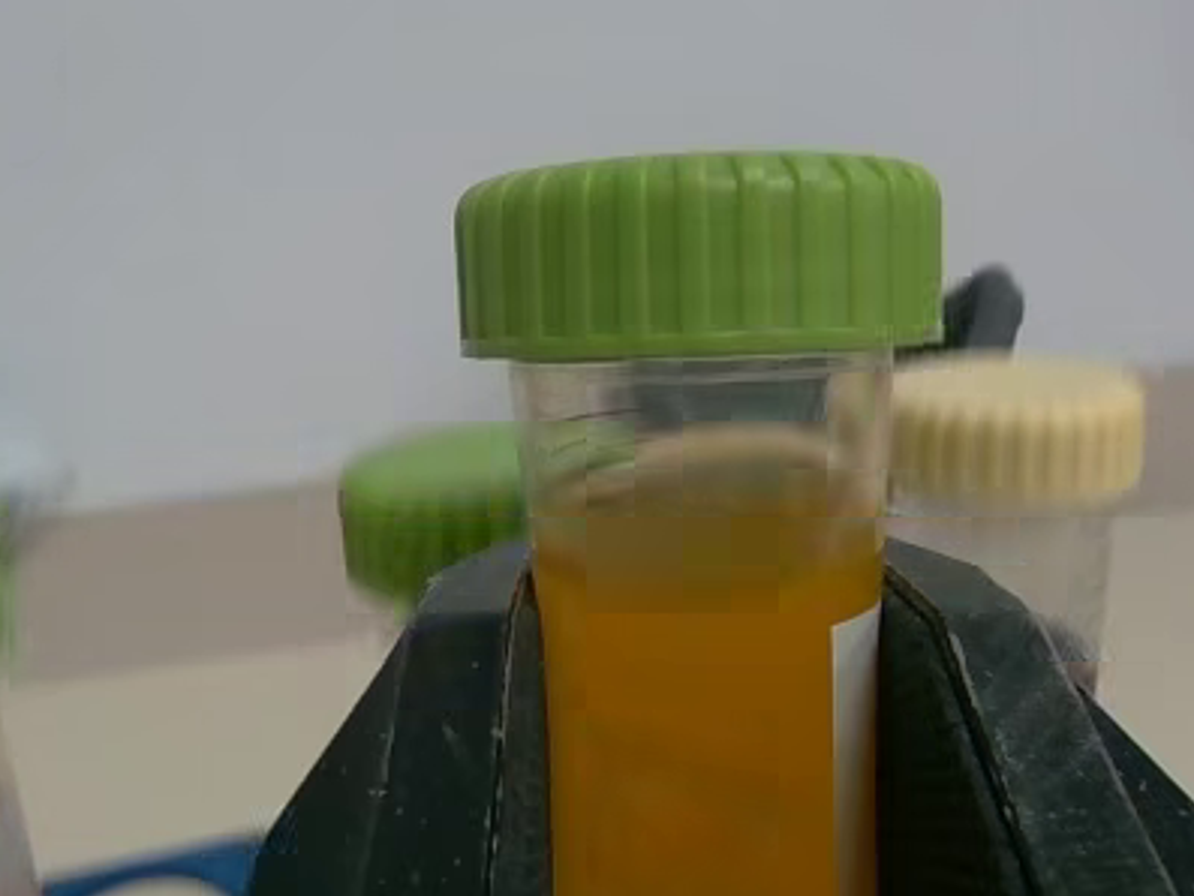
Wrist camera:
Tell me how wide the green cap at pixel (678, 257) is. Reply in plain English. Something like 1.2 cm.
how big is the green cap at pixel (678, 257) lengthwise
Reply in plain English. Estimated 3.2 cm.
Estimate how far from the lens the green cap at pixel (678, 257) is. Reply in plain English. Estimated at 7.2 cm.
